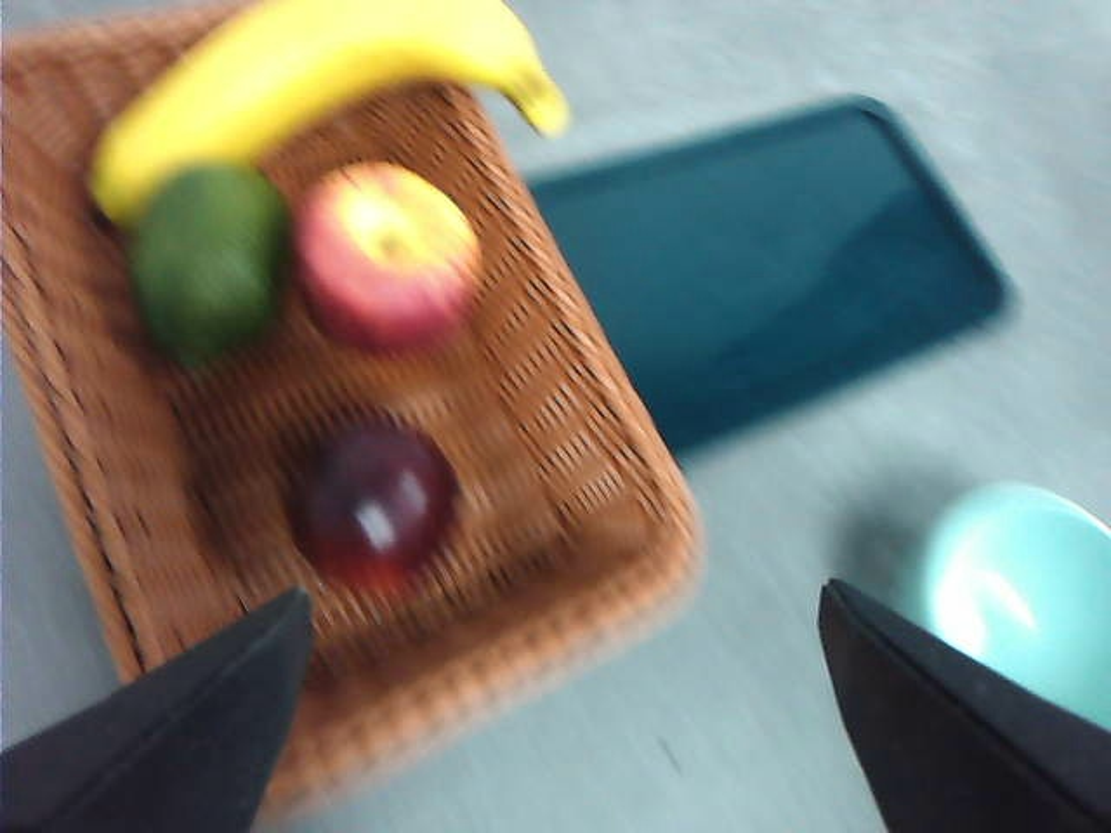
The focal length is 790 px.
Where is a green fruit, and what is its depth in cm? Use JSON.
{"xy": [210, 261], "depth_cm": 29.1}
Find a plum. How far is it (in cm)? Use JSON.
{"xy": [374, 507], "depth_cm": 26.5}
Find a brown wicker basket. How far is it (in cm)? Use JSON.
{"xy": [523, 400], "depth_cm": 34.4}
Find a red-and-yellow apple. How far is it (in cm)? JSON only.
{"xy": [386, 252], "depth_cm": 29.4}
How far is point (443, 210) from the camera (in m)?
0.303
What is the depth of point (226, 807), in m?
0.098
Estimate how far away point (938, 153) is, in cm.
49.9
